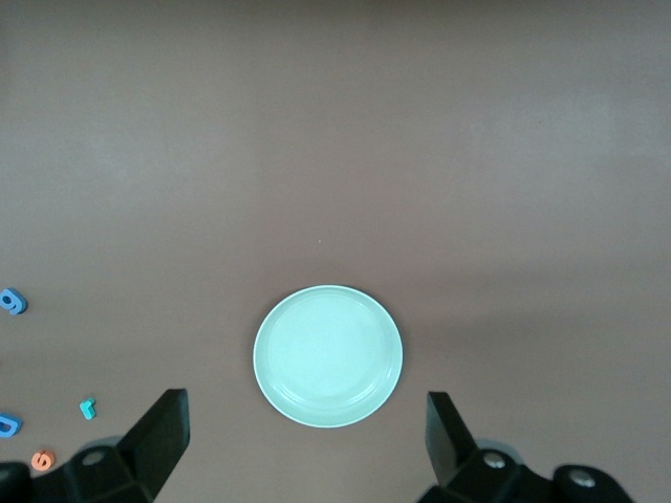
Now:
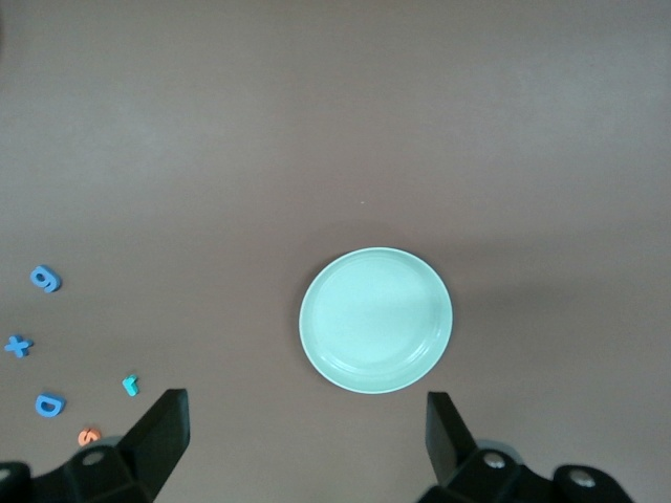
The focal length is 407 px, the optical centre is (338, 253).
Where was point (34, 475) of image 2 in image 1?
on the gripper
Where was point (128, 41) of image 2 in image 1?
[104, 84]
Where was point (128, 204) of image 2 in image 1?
[96, 234]
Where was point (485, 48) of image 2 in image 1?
[438, 102]
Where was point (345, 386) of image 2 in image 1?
[296, 418]
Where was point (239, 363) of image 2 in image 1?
[195, 391]
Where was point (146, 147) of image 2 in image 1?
[115, 181]
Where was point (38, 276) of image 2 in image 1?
[4, 298]
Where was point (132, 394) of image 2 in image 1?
[89, 417]
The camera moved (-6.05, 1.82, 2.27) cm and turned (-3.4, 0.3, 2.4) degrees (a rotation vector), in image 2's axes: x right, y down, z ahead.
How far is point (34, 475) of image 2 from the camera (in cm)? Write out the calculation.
Same point in image 1: it moves with the camera, so can't triangulate
Depth: about 56.3 cm
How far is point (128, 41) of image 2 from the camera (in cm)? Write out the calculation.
Same point in image 1: (104, 84)
Lens distortion: small
Corrected for the turn = (104, 84) rotated by (3.4, -0.3, -2.4) degrees = (87, 65)
Shift in x = 87 - 128 = -41 px
Pixels from centre = 87 - 338 = -251 px
Depth = (focal length * move right - pixels from centre * move ahead) / shift = (407 * (-6.05) - (-251) * 2.27) / (-41) = (-2462.35 - (-569.77)) / (-41) = -1892.58 / (-41) = 46.2 cm
